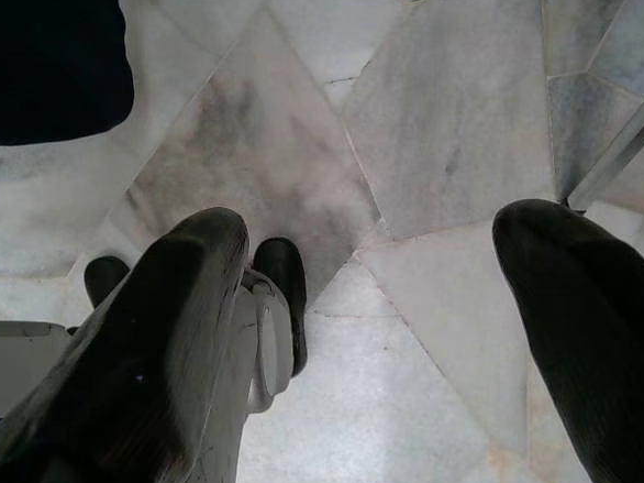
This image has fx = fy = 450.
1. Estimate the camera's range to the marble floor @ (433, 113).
0.611 m
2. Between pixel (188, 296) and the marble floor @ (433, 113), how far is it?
0.602 m
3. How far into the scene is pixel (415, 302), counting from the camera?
0.627 m
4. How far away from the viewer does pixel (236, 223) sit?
0.100 m
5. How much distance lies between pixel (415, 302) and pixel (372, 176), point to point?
0.187 m
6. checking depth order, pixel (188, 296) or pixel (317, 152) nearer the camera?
pixel (188, 296)
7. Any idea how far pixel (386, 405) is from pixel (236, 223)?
0.599 m
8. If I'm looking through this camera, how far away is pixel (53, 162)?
0.634 m
